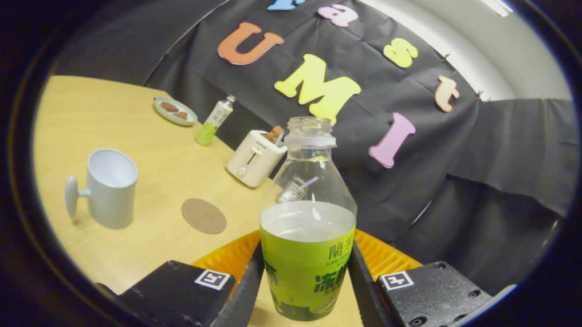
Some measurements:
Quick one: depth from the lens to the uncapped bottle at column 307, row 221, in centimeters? 9.1 centimeters
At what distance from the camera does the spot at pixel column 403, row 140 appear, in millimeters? 799 millimeters
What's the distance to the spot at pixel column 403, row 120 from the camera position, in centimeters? 78.8 centimeters
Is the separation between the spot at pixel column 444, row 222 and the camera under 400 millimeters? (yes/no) No
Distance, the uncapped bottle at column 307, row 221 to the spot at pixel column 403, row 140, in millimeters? 916 millimeters
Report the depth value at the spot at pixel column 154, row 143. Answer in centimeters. 41.4 centimeters
